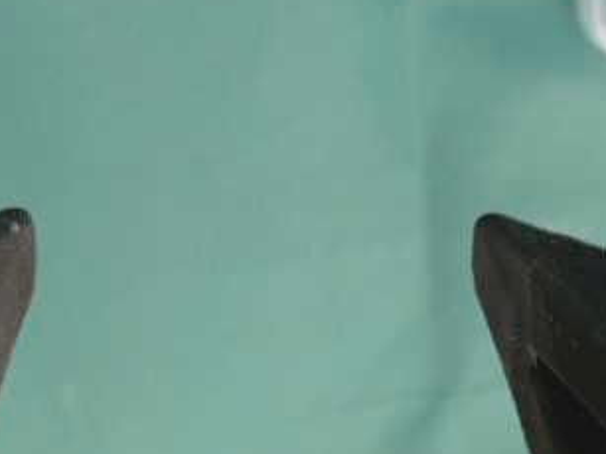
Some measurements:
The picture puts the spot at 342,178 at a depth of 441 mm.
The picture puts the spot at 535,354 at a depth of 147 mm.
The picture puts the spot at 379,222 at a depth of 450 mm.
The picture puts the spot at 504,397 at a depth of 489 mm.
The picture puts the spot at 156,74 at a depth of 413 mm.
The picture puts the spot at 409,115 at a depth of 438 mm.
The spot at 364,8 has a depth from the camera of 420 mm.
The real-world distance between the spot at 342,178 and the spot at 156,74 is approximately 76 mm.
